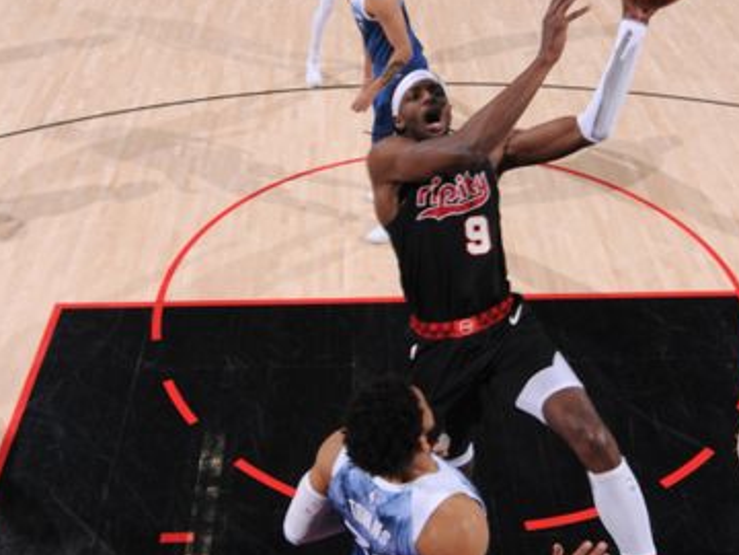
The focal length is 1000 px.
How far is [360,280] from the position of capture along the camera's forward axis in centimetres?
592

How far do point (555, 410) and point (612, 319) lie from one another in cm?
198

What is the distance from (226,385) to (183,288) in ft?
3.08

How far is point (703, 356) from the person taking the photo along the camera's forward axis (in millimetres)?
5345

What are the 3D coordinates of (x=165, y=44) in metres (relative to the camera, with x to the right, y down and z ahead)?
(-1.79, -2.02, 8.89)

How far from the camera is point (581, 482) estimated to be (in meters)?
4.60

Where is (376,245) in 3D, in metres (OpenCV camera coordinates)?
(0.04, -0.19, 6.24)

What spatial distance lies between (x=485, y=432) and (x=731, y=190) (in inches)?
121

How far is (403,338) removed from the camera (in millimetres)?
5444

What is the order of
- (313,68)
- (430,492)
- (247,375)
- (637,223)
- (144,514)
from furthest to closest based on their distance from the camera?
1. (313,68)
2. (637,223)
3. (247,375)
4. (144,514)
5. (430,492)

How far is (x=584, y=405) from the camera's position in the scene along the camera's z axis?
12.4ft

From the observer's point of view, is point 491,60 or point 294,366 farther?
point 491,60

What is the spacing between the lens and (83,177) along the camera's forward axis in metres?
6.93

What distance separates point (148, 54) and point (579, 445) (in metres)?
6.19

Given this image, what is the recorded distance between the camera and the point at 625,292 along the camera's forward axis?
5.85 meters

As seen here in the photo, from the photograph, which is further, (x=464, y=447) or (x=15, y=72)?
(x=15, y=72)

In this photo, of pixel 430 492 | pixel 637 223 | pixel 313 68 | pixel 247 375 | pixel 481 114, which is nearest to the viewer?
pixel 430 492

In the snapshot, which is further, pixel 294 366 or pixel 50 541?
pixel 294 366

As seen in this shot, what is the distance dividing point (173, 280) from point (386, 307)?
1285mm

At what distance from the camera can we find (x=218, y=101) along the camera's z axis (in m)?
7.95

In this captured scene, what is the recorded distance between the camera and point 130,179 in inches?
272

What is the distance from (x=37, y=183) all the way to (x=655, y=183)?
4.20 meters

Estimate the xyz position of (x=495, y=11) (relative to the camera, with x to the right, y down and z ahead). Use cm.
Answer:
(117, -247, 967)
